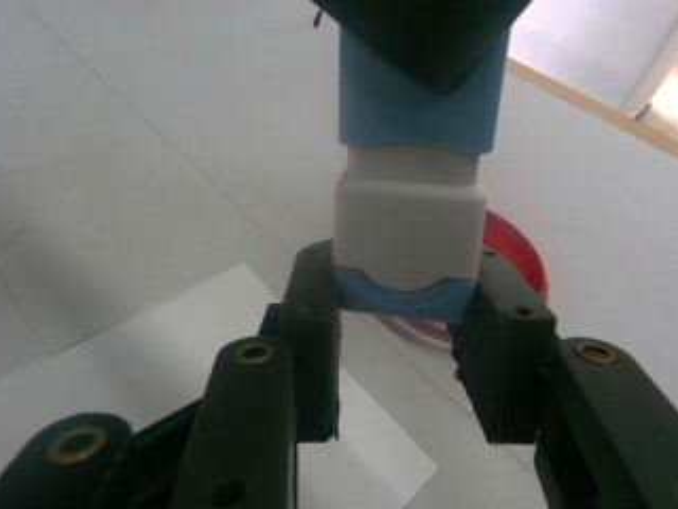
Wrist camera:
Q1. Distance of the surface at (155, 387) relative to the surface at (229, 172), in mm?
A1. Approximately 116 millimeters.

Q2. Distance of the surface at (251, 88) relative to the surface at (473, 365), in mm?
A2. Approximately 257 millimeters.

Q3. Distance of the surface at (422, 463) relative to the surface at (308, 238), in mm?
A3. Approximately 103 millimeters.

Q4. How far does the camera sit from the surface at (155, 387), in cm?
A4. Maybe 14.6 centimeters.

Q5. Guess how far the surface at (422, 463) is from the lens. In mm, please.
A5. It's roughly 142 millimeters from the lens.

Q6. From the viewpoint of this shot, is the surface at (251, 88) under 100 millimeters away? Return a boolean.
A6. False

